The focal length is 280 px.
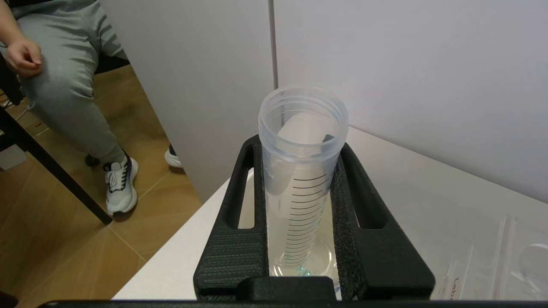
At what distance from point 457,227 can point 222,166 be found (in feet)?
1.731

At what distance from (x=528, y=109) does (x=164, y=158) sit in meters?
1.317

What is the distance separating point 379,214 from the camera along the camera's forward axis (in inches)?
3.29

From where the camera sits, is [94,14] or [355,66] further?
[94,14]

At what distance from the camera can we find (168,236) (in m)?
1.045

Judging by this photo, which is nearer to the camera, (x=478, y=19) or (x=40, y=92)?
(x=478, y=19)

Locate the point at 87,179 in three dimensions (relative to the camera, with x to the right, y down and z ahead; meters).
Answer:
(-0.867, 0.128, 1.292)

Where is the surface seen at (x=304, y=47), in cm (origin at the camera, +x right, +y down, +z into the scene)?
(3.5, -11.3, 29.7)

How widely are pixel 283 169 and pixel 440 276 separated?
0.628 feet

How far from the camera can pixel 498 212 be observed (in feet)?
0.793

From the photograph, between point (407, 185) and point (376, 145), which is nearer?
point (407, 185)

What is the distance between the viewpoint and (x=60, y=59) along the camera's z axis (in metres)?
0.868

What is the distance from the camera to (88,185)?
126.3 centimetres

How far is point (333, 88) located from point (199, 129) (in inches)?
15.34

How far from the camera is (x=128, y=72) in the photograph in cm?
189.3

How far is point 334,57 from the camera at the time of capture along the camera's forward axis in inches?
11.12

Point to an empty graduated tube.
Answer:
[303,141]

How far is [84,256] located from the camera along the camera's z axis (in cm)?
103.1
